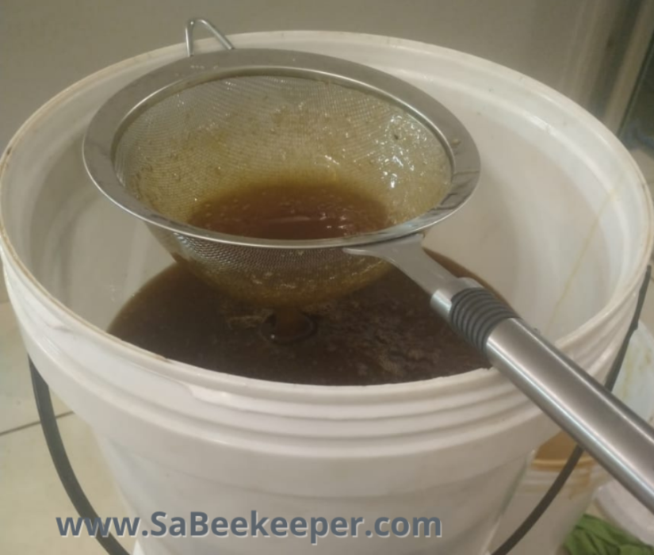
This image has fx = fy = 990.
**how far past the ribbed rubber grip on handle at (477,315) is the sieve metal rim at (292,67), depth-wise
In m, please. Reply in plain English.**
0.148 metres more distance.

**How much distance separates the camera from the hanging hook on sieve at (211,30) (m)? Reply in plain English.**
Around 0.493 metres.

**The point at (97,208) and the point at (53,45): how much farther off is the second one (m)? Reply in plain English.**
0.103 metres.

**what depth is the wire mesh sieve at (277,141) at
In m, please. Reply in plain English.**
Approximately 0.533 metres.

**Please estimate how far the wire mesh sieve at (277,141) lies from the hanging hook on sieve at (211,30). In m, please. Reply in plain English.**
That's roughly 0.071 metres.

